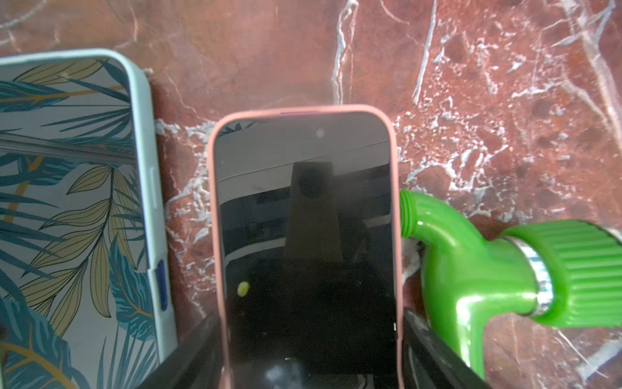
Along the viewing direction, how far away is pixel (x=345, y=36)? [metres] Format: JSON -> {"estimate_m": 0.107}
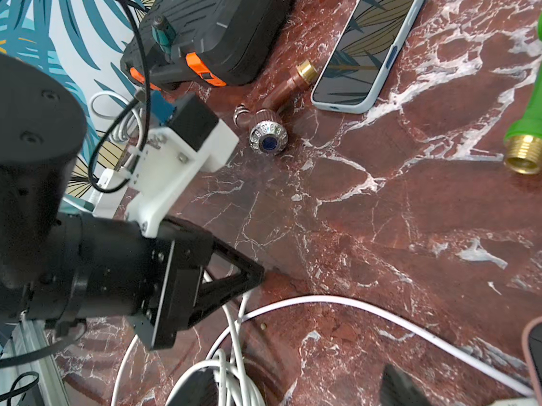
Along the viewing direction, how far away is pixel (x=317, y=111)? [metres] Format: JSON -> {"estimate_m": 0.330}
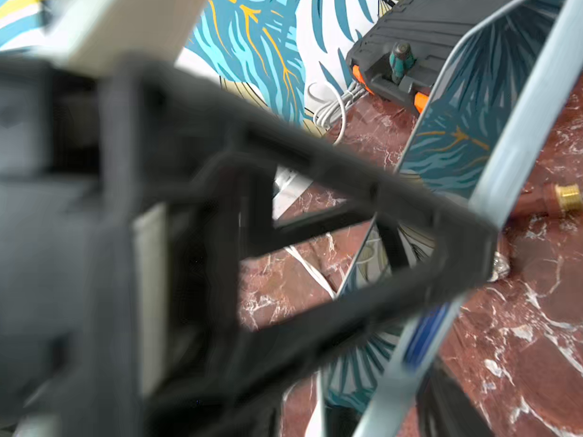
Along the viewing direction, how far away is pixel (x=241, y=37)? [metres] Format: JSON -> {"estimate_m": 0.582}
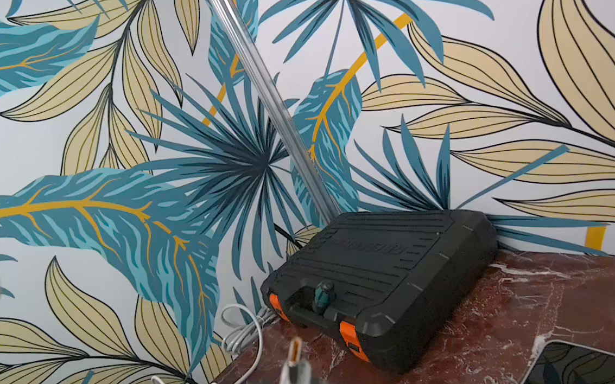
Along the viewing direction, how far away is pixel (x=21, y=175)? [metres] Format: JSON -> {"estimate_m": 0.585}
